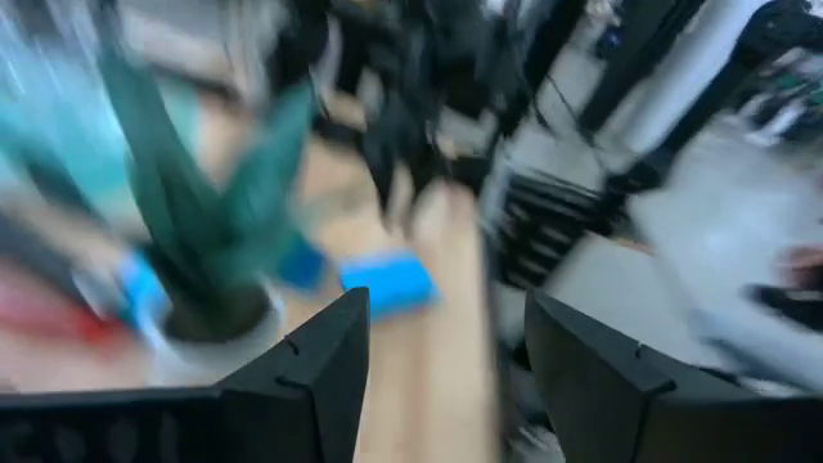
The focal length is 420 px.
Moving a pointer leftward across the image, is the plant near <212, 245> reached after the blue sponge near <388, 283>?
yes
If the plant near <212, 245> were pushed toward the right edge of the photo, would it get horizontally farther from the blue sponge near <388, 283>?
no
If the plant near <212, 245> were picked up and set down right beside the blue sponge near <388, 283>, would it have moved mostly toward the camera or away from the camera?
away from the camera
